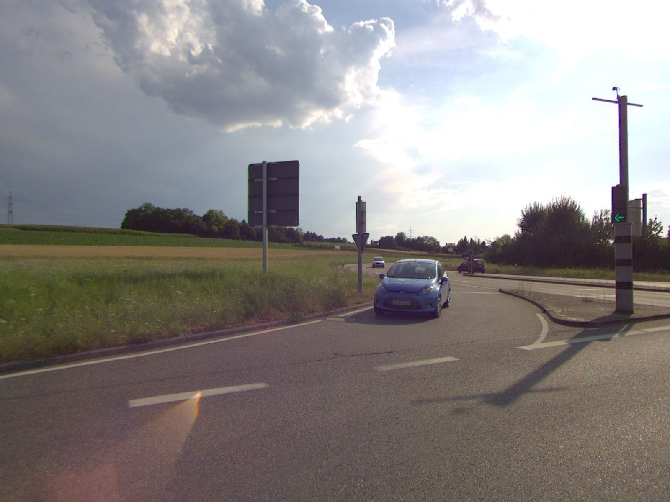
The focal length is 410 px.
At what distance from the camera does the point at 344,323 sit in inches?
349

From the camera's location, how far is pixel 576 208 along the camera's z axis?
49.7 m

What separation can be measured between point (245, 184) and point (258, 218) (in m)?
1.45

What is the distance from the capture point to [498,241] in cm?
6245

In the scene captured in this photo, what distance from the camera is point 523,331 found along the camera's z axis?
27.0ft

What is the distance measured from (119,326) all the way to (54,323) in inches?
35.0

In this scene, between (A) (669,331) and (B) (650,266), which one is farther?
(B) (650,266)

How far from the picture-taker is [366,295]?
553 inches

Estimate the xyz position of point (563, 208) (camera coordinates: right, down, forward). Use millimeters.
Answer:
(29112, -5177, 51574)

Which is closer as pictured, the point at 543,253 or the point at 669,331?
the point at 669,331

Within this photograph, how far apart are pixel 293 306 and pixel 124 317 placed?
4.01 meters

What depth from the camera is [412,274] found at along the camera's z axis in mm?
11024

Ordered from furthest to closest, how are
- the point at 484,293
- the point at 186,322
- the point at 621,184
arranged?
1. the point at 484,293
2. the point at 621,184
3. the point at 186,322

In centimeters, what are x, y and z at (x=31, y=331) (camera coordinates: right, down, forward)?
(-429, 109, 597)

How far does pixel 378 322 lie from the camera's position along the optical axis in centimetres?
914

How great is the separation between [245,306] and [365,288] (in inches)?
266

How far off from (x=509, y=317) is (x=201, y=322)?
7.17 metres

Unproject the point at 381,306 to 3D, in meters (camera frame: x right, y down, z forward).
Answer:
(1.26, 1.45, 11.03)

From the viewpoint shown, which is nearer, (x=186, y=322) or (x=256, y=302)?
(x=186, y=322)

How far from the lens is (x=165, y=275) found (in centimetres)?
1249

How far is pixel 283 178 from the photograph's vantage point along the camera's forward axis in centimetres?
1649

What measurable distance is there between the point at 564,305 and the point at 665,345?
4655 mm

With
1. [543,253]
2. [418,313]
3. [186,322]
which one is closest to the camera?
[186,322]
